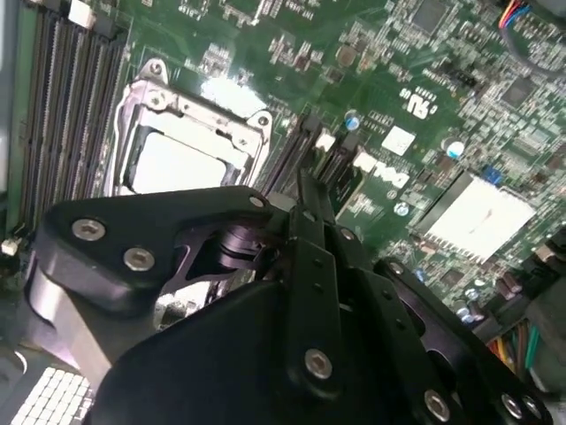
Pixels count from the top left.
Operator: How much distance separates the camera from the spot at 163,42? I need it in centimeters. Return JSON.
Robot: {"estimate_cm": 15.8}
Operator: Distance of the spot at 164,340 from the lens? I need it in centimeters. Return JSON.
Robot: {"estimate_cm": 6.4}
Operator: Could you tell me how far apart the spot at 197,69 and the spot at 308,186 really are? I need it in centimeters. Return JSON.
Robot: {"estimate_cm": 7.6}
Operator: Tell me the distance from the viewpoint to the spot at 197,69. I need it in centimeters. Return JSON.
Robot: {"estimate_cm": 16.4}
Operator: Estimate the distance from the camera to the spot at 237,372. I need it in centimeters. Return JSON.
Robot: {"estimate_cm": 6.4}
Operator: More than 8 cm between the camera and the spot at 308,186? Return JSON.
Robot: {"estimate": true}
Operator: Depth of the spot at 419,222 from the viewer? I need it in centimeters. Return JSON.
Robot: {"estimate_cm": 20.6}
Operator: depth from camera for the spot at 158,248
I need it in centimeters. Return JSON.
Robot: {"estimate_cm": 7.9}
